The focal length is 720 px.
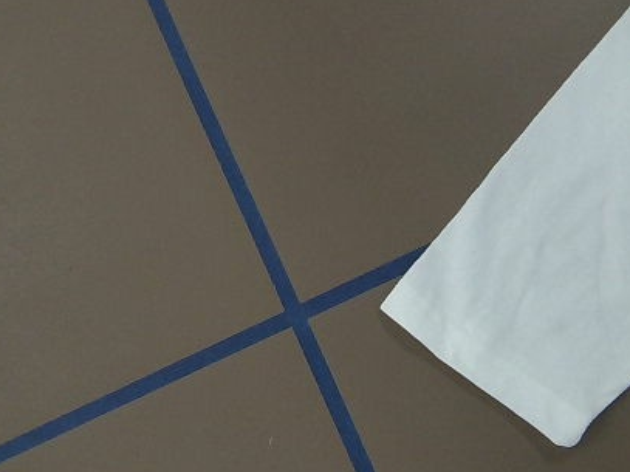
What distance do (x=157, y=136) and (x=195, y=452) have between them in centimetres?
19.1

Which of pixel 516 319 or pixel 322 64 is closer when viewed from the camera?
pixel 516 319

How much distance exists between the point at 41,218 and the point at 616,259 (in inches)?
13.45

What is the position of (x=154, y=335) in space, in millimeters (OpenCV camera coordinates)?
(-95, 59, 427)

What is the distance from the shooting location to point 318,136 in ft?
1.417

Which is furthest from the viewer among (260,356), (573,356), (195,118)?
(195,118)

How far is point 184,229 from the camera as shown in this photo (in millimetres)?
435

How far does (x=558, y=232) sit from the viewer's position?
0.401 m

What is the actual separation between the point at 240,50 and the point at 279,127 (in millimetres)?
56

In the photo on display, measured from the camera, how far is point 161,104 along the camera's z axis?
45.1 centimetres

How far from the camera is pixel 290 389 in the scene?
41.0 centimetres

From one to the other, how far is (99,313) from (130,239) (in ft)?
0.159

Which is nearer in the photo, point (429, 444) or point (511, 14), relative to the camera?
point (429, 444)

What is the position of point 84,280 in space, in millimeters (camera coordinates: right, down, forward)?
(-140, 27, 439)

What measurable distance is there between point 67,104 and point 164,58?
69mm

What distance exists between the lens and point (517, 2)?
1.400 feet

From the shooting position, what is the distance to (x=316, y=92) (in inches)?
17.19

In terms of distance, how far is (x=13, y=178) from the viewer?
1.502 feet

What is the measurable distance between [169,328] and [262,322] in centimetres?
5.6

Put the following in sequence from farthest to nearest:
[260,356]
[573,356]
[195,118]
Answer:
[195,118]
[260,356]
[573,356]

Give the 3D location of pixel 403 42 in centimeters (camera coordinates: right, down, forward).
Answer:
(5.3, -11.5, 43.4)

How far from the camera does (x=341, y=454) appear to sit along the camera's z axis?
400 millimetres

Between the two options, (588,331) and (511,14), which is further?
(511,14)
